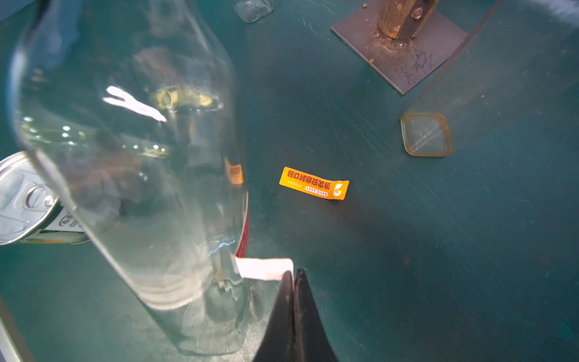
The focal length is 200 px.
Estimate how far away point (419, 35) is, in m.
0.301
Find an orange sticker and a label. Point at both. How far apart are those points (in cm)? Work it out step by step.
Orange sticker: pixel (330, 190), depth ≈ 23.2 cm
Label: pixel (65, 223), depth ≈ 18.7 cm
Gap across the image ≈ 25.6 cm
Depth gap = 23.2 - 18.7 = 4.5 cm
Straight-line distance = √(gap across the image² + depth gap²) = √(25.6² + 4.5²) = 26.0 cm
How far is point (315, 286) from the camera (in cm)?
20.4
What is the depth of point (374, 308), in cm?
19.6
